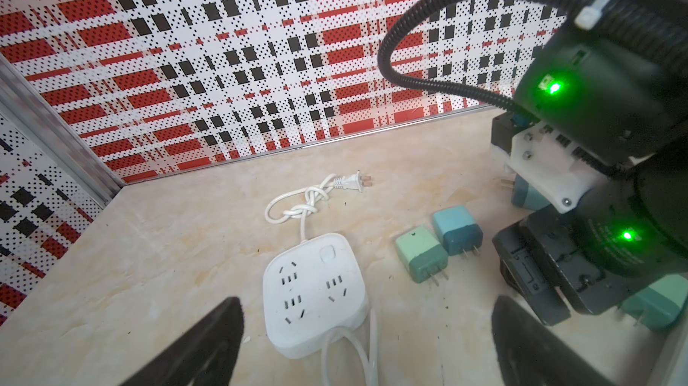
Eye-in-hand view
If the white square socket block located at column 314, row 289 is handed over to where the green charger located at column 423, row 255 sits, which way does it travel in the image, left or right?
Right
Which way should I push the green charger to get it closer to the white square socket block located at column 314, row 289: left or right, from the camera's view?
Left
